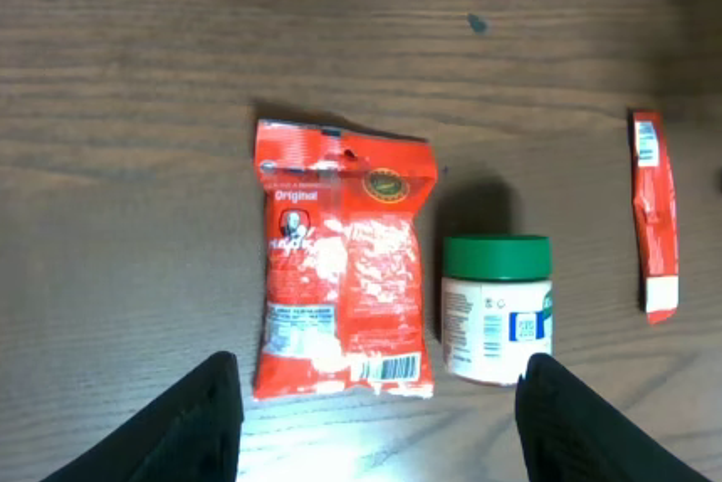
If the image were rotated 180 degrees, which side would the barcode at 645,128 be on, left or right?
left

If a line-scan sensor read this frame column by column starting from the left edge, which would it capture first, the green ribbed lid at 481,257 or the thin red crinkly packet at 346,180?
the thin red crinkly packet

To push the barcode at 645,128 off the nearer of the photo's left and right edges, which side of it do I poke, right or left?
left

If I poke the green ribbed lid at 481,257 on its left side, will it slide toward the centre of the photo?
no

